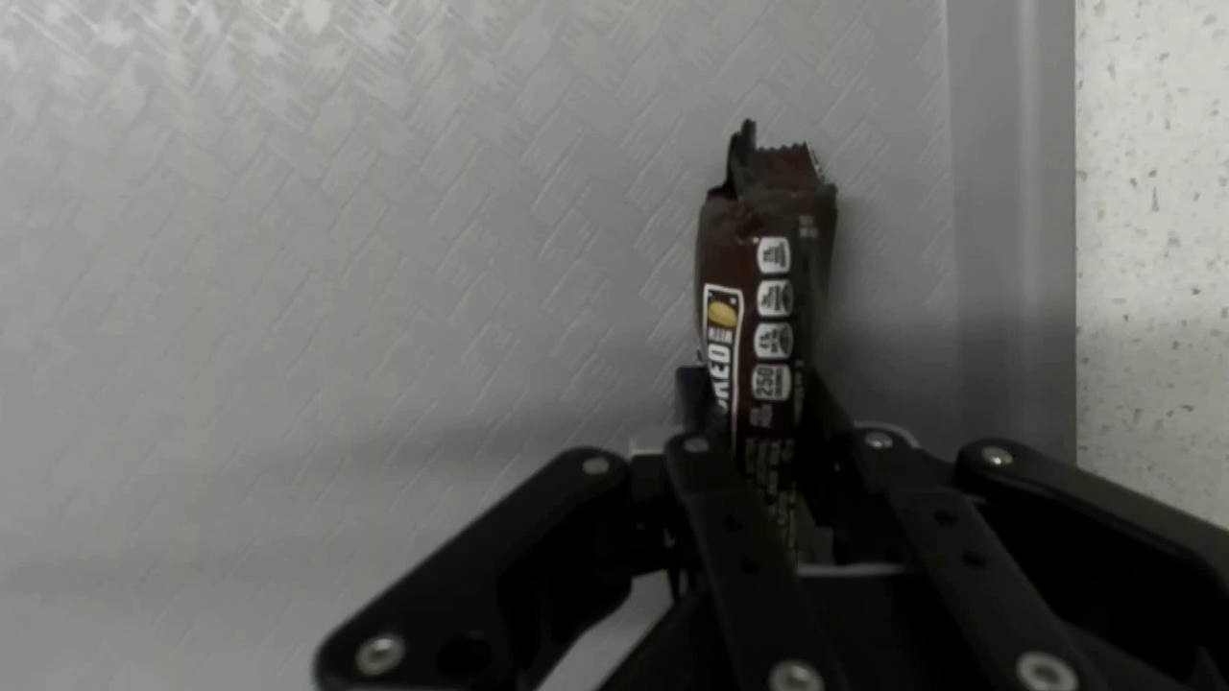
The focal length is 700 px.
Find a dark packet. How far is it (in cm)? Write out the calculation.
Location: (770, 209)
Opposite edges: (699, 331), (813, 344)
Size in pixels = √((813 - 699)² + (344 - 331)²) = 115 px
True size ≈ 2.2 cm
Distance from the camera = focal length · true size / size in pixels = 700 · 2.2 / 115 = 13.4 cm
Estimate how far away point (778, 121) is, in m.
0.16
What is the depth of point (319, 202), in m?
0.16
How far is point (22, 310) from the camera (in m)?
0.16
